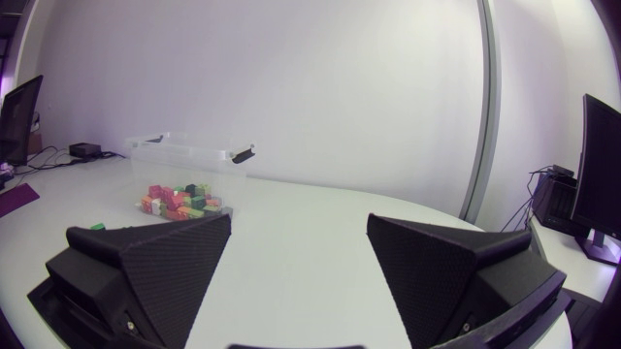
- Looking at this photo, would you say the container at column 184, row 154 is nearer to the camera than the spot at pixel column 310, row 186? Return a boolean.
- true
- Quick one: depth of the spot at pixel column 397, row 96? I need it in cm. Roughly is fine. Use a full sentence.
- The estimated depth of the spot at pixel column 397, row 96 from the camera is 73 centimetres.
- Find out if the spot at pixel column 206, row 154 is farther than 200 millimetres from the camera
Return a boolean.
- true
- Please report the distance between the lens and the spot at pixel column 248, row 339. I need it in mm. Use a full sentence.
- Relative to the camera, the spot at pixel column 248, row 339 sits at a depth of 193 millimetres.
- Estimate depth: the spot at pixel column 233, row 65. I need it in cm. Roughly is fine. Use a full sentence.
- In camera coordinates, the spot at pixel column 233, row 65 has a depth of 74 centimetres.
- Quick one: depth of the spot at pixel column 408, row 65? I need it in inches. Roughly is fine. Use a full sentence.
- Along the camera's viewing axis, the spot at pixel column 408, row 65 is 28 inches out.
